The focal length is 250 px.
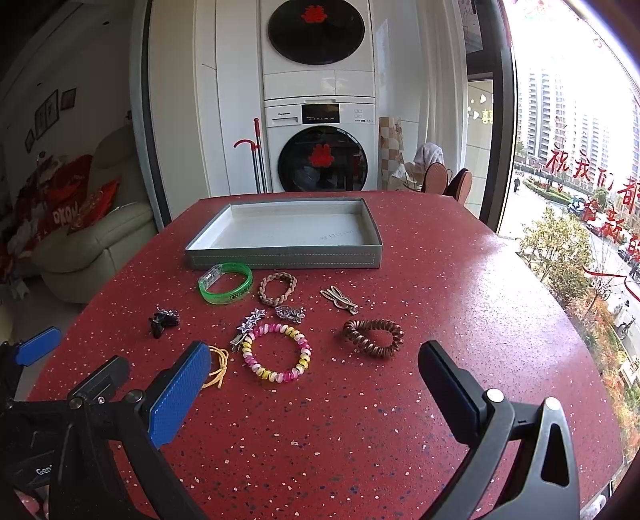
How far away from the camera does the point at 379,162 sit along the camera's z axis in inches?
50.69

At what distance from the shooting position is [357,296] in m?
0.29

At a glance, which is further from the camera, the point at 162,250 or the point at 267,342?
the point at 162,250

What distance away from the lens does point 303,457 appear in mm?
142

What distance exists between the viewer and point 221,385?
195 millimetres

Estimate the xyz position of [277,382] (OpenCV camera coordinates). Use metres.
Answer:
(-0.031, 0.096, 0.199)

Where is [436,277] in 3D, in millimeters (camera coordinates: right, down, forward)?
(170, 6, 311)

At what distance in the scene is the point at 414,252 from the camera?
366 millimetres

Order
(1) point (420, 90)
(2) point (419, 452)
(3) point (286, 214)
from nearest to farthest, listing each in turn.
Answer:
1. (2) point (419, 452)
2. (3) point (286, 214)
3. (1) point (420, 90)

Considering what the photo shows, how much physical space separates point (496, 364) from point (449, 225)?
1.127 ft

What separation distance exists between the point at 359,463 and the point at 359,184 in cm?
134.8

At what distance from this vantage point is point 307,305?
28.0cm

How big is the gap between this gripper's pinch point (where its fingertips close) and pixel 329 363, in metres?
0.10

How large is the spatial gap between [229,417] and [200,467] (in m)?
0.05

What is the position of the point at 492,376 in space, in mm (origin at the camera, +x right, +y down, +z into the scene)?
(175, 100, 176)

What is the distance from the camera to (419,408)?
16.7 centimetres

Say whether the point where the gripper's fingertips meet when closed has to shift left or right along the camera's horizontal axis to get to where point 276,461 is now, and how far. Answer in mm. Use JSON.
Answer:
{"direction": "left", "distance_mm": 28}

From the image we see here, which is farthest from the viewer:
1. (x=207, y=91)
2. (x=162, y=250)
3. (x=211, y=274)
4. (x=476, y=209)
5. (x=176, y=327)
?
(x=476, y=209)

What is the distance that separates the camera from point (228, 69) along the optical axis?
36.56 inches

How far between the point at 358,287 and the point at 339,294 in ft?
0.09

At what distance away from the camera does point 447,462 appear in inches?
4.81

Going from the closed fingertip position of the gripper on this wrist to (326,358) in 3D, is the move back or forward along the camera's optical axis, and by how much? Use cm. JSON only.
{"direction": "forward", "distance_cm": 9.0}

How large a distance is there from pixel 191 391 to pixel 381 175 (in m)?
1.47

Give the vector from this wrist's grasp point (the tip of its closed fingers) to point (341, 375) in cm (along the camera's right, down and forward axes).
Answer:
(2.4, 5.3, 7.3)

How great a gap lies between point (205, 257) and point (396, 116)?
1398 millimetres

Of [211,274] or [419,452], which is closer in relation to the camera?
[419,452]

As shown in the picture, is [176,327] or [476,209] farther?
[476,209]
